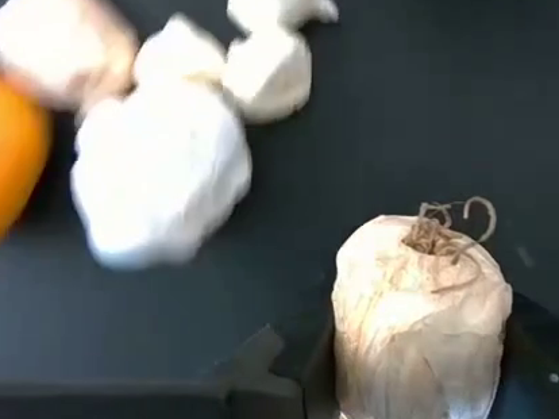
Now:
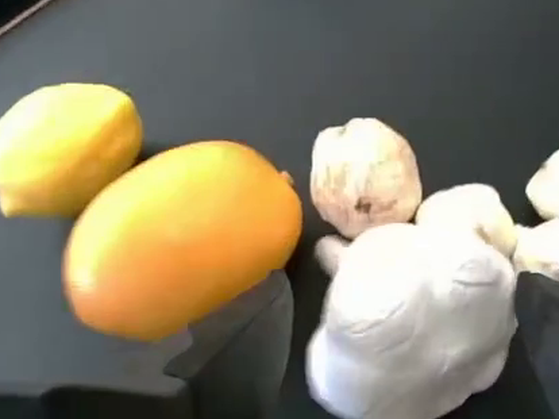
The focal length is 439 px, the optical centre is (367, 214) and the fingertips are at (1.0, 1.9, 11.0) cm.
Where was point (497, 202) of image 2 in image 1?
[195, 41]
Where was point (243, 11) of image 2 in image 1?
out of view
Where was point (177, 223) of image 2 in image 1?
out of view
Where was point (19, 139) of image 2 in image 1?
out of view
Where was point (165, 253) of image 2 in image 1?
out of view
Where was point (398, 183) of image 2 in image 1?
[101, 48]
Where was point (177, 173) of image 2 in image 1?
out of view
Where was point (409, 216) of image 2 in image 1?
[126, 80]
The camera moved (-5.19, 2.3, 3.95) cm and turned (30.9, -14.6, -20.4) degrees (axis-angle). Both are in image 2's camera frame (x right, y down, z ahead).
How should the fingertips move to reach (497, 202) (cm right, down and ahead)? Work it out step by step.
In image 1: (195, 41)
Lens distortion: small
With the camera's turn undone = (195, 41) rotated by (-30.9, 14.6, 20.4) degrees = (345, 261)
Shift in x = 345 - 497 = -152 px
Pixels from centre = 345 - 367 = -22 px
Depth = (focal length · move right - pixels from centre · move ahead) / shift = (439 · (-5.19) - (-22) · 3.95) / (-152) = (-2278.41 - (-86.9)) / (-152) = -2191.51 / (-152) = 14.4 cm
Right of the camera = (x - centre x) · depth / focal length = (497 - 367) · 14.4 / 439 = 4.3 cm
Down from the camera = (y - centre y) · depth / focal length = (202 - 214) · 14.4 / 439 = -0.4 cm
From the fingertips = (right, down, depth) - fingertips = (4.3, -0.4, 14.4) - (1.0, 1.9, 11.0) = (3.3, -2.3, 3.4) cm
If I closed now, would that point be between the fingertips? no
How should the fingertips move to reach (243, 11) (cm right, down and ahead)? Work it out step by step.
In image 1: out of view, so can't triangulate
Depth ≈ 27.5 cm
Right of the camera ≈ -7.8 cm
Down from the camera ≈ -12.9 cm
From the fingertips = (right, down, depth) - fingertips = (-7.8, -12.9, 27.5) - (1.0, 1.9, 11.0) = (-8.8, -14.8, 16.5) cm
If I closed now, would that point be between the fingertips? no
